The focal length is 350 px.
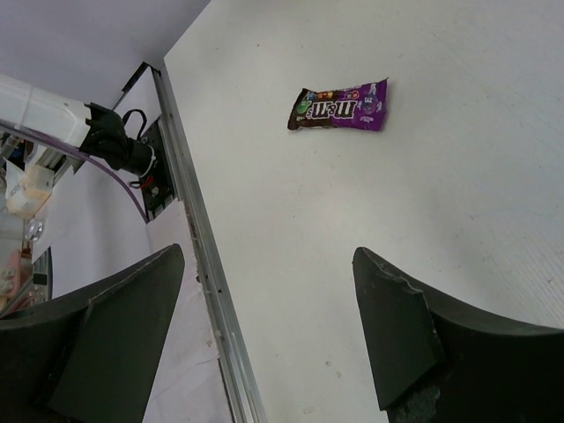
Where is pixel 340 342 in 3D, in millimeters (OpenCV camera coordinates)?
(61, 131, 359)

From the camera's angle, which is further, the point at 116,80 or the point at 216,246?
the point at 116,80

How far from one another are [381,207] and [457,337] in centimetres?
32.2

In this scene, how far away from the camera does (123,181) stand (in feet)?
2.406

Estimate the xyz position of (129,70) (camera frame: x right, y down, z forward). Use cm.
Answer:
(-38.0, -36.2, 84.9)

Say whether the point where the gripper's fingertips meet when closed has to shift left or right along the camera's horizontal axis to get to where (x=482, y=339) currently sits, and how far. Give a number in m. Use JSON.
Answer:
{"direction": "right", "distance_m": 0.039}

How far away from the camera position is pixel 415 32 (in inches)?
16.08

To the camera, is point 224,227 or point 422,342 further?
point 224,227

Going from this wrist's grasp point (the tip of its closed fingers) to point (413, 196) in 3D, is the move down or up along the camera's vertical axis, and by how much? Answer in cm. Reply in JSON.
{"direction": "up", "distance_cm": 3.7}

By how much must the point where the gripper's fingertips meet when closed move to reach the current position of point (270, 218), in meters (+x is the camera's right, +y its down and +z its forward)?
(-0.010, -0.014, 0.317)

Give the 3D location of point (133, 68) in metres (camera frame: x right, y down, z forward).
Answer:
(-0.368, -0.367, 0.847)

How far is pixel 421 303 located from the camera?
85 mm

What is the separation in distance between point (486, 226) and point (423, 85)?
174mm

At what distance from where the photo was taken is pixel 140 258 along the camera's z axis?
2.072 feet

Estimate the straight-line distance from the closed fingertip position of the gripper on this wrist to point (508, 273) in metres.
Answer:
0.243

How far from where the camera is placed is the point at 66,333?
0.068 meters

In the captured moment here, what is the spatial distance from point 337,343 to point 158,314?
28.1 centimetres

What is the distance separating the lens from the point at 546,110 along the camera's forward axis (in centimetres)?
30.4

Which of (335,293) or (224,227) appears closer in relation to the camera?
(335,293)

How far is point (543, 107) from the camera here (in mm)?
306

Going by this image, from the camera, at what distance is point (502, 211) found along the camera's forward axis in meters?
0.303

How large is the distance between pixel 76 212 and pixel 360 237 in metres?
0.782

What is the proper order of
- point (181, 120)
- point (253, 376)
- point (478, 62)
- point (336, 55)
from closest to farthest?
point (478, 62), point (253, 376), point (336, 55), point (181, 120)

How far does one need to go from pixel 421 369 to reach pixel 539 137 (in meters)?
0.314

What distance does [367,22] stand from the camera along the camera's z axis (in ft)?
1.506

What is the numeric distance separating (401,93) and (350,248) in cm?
18.9

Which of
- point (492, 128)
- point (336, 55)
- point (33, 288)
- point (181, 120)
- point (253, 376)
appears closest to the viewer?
point (492, 128)
